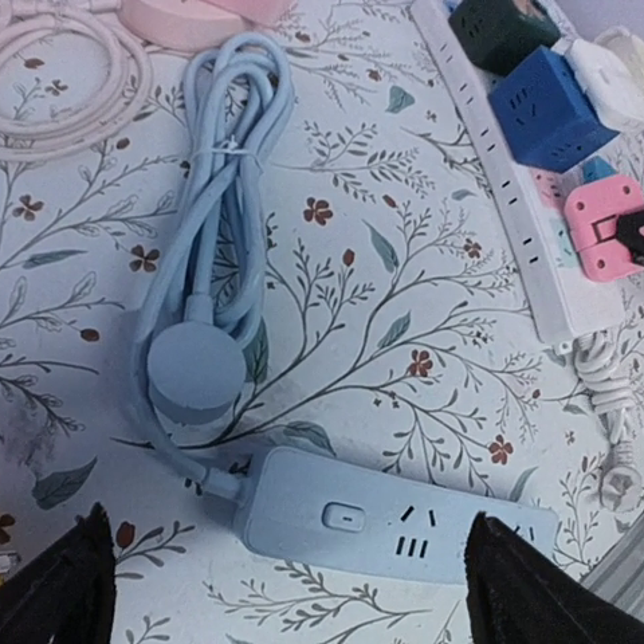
How far are the tips of the gripper jaws from the blue cube located at (x=545, y=114)? [cm] Reply in plain English.
Right now, the blue cube located at (x=545, y=114) is 27.2 cm from the gripper tips.
Is it a move to the right to line the TCP up with the pink adapter located at (x=596, y=204)? (yes/no)
yes
How far ahead, along the approach direction, is the pink adapter located at (x=596, y=204) from the gripper fingers? [cm] Reply in plain English.
The axial distance from the jaws to the pink adapter located at (x=596, y=204) is 19.0 cm.
Tool tip moves 2 cm along its heading. Still short of the white power strip located at (x=315, y=510) afterwards? (yes/no)
yes
